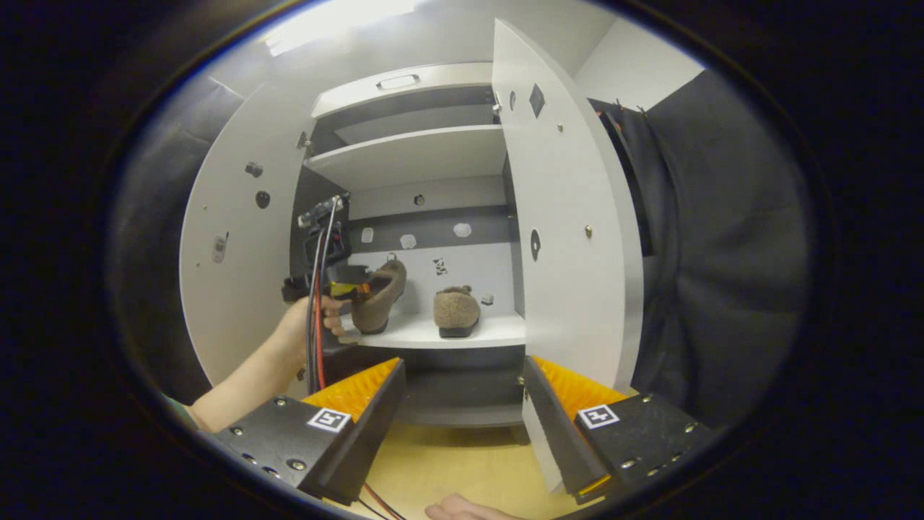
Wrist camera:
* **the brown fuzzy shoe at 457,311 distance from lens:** 38.4 centimeters
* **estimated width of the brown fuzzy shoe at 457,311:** 8.2 centimeters
